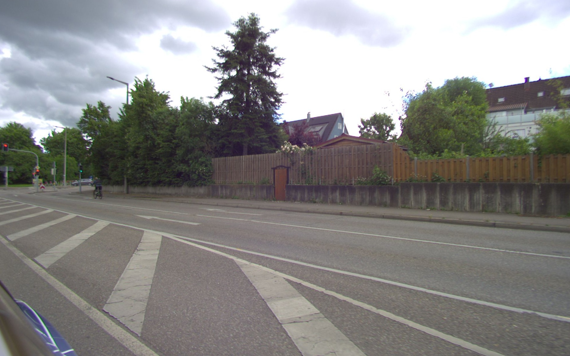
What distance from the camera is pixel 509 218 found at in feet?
31.1

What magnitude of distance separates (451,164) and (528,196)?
2.60m

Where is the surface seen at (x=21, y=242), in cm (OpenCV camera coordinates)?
(-679, 162, 763)

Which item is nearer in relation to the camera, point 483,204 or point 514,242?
point 514,242

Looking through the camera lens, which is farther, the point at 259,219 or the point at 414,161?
the point at 414,161

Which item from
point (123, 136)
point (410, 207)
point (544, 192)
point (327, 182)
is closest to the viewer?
point (544, 192)

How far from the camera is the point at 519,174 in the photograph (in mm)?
10515

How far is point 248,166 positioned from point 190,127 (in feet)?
20.1

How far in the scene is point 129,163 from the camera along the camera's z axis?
92.4 ft

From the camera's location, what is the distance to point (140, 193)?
93.6ft

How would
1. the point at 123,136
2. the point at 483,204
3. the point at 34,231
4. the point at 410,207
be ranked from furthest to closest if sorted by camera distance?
the point at 123,136 → the point at 410,207 → the point at 483,204 → the point at 34,231

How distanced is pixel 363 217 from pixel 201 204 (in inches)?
392

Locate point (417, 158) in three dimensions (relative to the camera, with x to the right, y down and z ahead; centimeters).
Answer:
(563, -81, 1282)

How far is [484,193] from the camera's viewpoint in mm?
10970

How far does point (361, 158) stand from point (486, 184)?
5064mm

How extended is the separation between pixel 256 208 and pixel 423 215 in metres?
7.37

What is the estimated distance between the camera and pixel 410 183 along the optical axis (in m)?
12.6

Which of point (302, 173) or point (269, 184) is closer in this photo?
point (302, 173)

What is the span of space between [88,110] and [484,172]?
39.5 metres

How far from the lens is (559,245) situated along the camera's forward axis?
627 centimetres

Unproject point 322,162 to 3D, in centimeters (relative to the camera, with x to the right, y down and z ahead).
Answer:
(196, -80, 1563)

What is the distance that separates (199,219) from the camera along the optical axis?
38.0 ft

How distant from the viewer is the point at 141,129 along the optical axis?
2673 cm
